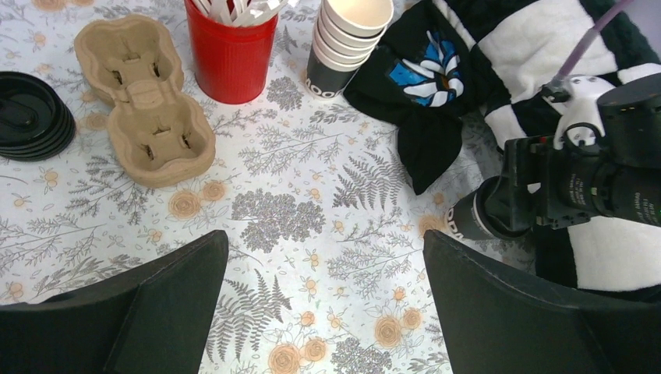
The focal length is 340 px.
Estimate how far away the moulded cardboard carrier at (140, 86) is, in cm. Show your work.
Actual span ≈ 21.5 cm
Edges: (114, 20), (179, 181)
Span in the image = √((179 - 114)² + (181 - 20)²) = 174 px
Distance from the camera = focal length · actual span / span in the image = 340 · 21.5 / 174 = 42.0 cm
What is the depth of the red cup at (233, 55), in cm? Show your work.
Actual span ≈ 9.7 cm
Edges: (192, 48), (268, 62)
Span in the image = √((268 - 192)² + (62 - 48)²) = 77 px
Distance from the camera = focal length · actual span / span in the image = 340 · 9.7 / 77 = 42.8 cm
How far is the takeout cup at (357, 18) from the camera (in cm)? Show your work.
Actual span ≈ 7.4 cm
Edges: (330, 18), (391, 18)
Span in the image = 391 - 330 = 61 px
Distance from the camera = focal length · actual span / span in the image = 340 · 7.4 / 61 = 41.2 cm
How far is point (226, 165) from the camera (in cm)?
47.3
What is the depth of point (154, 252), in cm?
41.4
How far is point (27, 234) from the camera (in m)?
0.38
